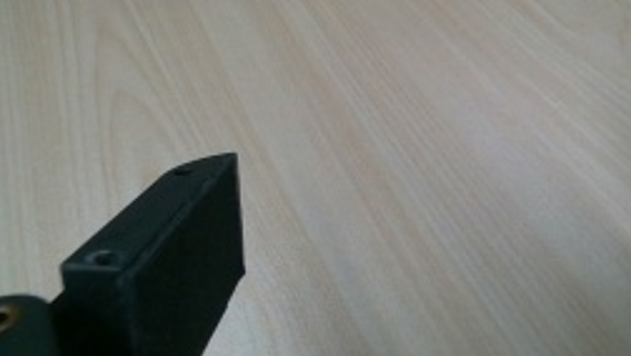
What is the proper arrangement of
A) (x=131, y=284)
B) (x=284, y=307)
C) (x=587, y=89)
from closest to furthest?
(x=131, y=284) → (x=284, y=307) → (x=587, y=89)

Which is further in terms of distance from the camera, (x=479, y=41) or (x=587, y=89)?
(x=479, y=41)

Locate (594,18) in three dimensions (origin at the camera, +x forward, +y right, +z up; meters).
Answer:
(0.196, 0.109, 0.062)

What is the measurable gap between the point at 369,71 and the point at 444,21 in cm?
3.9

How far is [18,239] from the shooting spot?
18.1 cm

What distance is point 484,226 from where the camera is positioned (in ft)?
0.510

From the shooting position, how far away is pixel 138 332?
68 mm

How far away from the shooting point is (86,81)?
218mm

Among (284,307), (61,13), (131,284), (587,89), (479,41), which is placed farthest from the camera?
(61,13)

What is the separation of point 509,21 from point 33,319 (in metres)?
0.189

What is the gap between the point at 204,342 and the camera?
87mm

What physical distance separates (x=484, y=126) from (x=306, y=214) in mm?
65

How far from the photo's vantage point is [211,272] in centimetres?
8.8

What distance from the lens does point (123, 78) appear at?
216mm

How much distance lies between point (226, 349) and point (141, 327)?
0.086 m

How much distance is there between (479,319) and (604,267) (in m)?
0.038

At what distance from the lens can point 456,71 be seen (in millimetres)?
191

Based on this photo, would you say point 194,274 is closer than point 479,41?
Yes

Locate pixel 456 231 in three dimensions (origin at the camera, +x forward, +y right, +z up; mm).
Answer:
(156, 42, -16)

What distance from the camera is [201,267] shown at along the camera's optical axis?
0.085 metres

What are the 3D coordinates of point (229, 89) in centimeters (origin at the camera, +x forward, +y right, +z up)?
(20.4, -3.1, 3.3)

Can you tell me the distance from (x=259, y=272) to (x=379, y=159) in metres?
0.051
